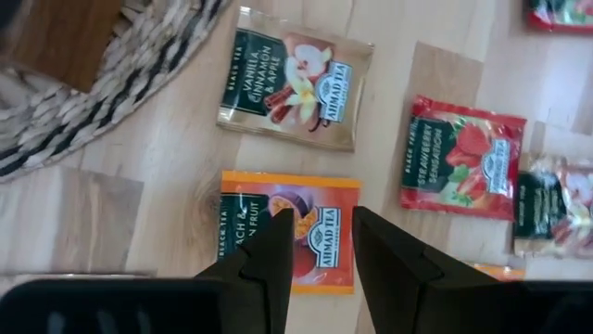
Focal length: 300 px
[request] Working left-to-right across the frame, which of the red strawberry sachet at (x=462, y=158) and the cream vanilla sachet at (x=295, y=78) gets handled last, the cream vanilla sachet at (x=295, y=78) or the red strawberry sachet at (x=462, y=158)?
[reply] the red strawberry sachet
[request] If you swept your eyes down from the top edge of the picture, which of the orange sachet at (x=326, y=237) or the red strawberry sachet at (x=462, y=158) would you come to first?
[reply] the red strawberry sachet
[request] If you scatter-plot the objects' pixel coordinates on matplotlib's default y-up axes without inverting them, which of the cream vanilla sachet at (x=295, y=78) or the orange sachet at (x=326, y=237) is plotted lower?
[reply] the cream vanilla sachet
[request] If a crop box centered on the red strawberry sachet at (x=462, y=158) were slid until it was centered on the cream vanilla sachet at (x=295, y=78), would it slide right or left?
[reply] left
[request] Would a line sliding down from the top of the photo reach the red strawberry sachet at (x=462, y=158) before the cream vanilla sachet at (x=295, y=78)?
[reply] no
